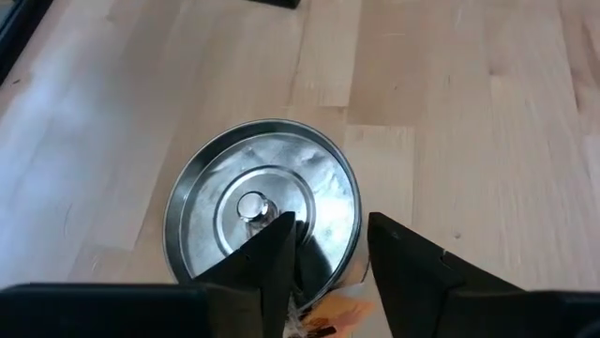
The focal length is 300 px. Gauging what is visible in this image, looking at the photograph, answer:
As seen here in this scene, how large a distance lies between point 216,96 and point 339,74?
10.3 cm

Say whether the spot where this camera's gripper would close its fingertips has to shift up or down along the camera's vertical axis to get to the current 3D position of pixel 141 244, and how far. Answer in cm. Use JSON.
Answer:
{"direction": "down", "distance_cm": 3.3}

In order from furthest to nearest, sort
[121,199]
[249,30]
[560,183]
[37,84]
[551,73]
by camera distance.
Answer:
[37,84], [249,30], [121,199], [551,73], [560,183]

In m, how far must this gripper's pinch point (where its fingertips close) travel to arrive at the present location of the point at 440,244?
0.095

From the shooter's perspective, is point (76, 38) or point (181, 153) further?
point (76, 38)

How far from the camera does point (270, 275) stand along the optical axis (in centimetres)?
6.4

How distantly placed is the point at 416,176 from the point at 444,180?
0.016 metres

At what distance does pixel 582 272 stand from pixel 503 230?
38 mm

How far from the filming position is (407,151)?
197 millimetres

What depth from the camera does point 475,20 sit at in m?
0.223

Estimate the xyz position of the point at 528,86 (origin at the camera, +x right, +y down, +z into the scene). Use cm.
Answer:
(14.6, -5.5, 19.5)

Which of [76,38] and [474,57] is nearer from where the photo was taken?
[474,57]

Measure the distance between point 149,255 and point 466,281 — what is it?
0.209 m

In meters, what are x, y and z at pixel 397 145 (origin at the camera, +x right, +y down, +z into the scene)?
(0.063, -0.018, 0.200)

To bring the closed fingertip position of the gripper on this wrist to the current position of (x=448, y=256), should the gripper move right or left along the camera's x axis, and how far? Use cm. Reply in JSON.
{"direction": "right", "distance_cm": 2.5}

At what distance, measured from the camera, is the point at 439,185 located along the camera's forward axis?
0.185 m

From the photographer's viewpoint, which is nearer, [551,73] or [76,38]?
[551,73]

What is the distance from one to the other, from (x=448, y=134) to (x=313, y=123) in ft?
0.298

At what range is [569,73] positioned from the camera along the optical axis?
0.192 meters

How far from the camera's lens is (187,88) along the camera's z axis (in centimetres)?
26.4

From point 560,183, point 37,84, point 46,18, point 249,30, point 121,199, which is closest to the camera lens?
point 560,183

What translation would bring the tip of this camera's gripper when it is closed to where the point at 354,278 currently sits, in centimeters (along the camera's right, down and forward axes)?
(2.0, 4.2, 6.6)

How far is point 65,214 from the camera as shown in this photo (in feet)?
0.794

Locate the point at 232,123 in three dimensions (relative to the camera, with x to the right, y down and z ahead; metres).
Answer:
(-0.055, -0.038, 0.238)

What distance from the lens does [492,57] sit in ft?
0.683

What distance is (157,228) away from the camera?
218mm

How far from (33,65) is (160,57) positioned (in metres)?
0.166
